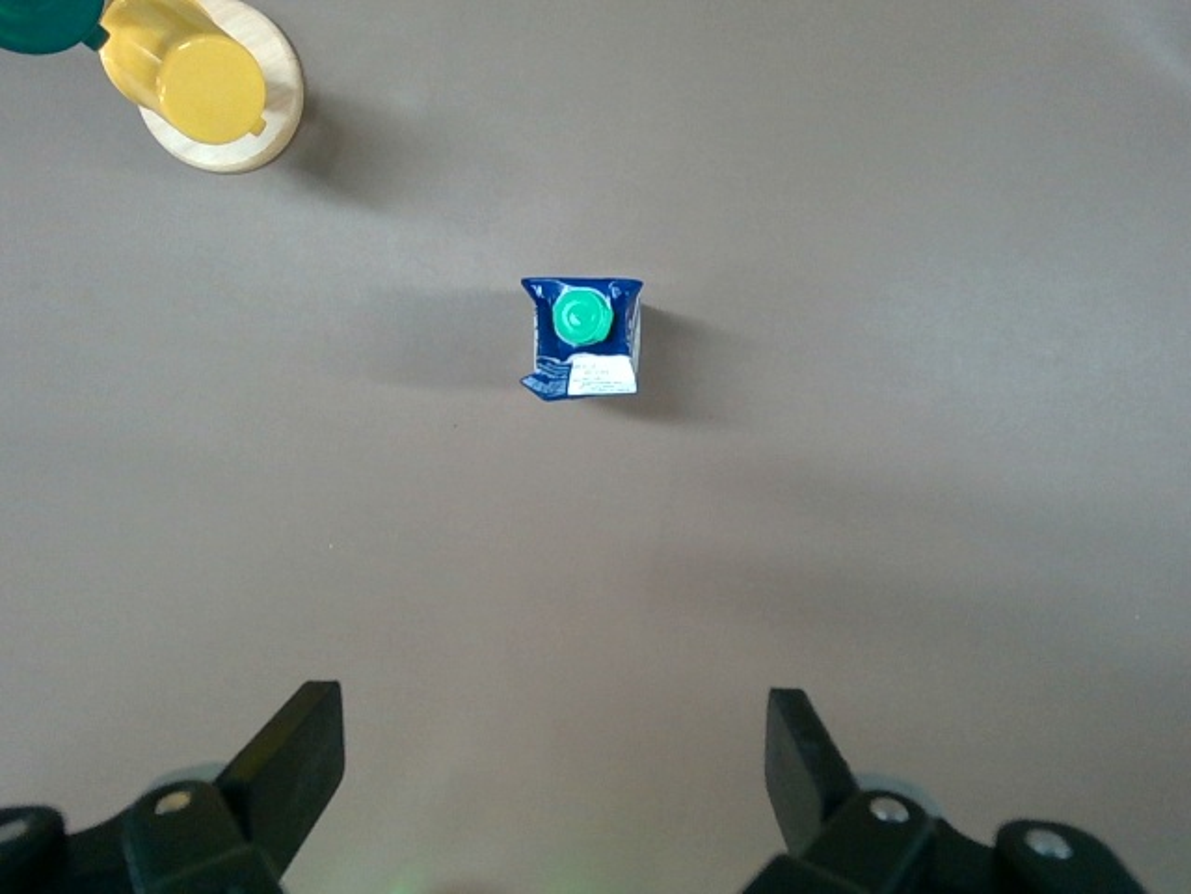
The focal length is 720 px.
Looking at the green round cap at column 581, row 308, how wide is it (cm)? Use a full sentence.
The width across the green round cap at column 581, row 308 works out to 3.4 cm.

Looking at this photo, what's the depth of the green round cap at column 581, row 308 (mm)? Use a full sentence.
Along the camera's viewing axis, the green round cap at column 581, row 308 is 406 mm out.

